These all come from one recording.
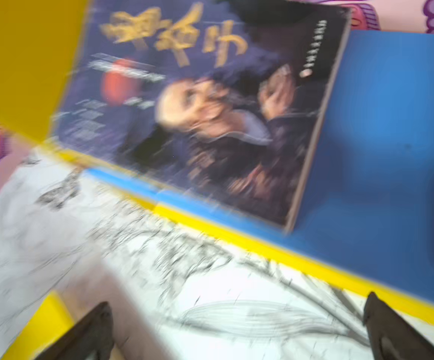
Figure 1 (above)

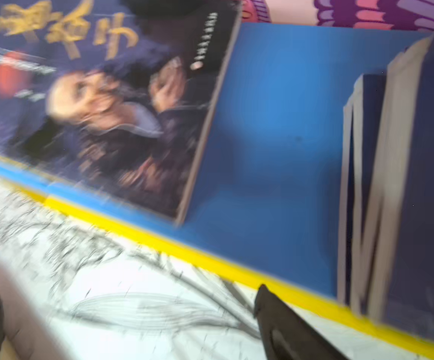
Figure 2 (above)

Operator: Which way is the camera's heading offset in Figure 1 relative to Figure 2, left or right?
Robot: Left
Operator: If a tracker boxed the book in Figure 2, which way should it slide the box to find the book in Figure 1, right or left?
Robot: Right
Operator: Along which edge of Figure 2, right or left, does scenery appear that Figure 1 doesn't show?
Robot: Right
